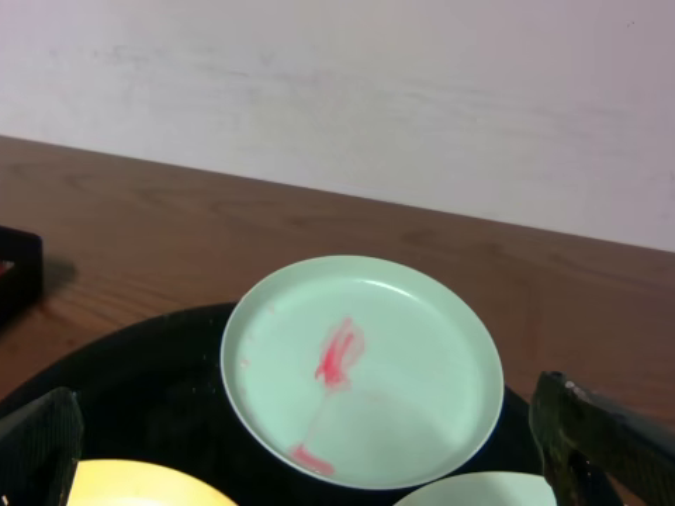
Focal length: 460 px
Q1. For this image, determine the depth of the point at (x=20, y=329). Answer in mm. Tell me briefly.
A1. From where the picture was taken, the point at (x=20, y=329) is about 323 millimeters away.

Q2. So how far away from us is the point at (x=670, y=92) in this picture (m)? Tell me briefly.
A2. From where the picture was taken, the point at (x=670, y=92) is about 0.531 meters away.

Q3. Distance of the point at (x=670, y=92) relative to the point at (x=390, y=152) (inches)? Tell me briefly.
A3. A string stretched from the point at (x=390, y=152) to the point at (x=670, y=92) would measure 12.0 inches.

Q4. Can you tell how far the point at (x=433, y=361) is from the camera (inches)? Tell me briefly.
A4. Along the camera's viewing axis, the point at (x=433, y=361) is 13.0 inches out.

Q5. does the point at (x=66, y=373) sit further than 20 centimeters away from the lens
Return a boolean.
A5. true

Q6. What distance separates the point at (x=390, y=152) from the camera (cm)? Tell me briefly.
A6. Seen from the camera, the point at (x=390, y=152) lies at a depth of 60.0 centimeters.

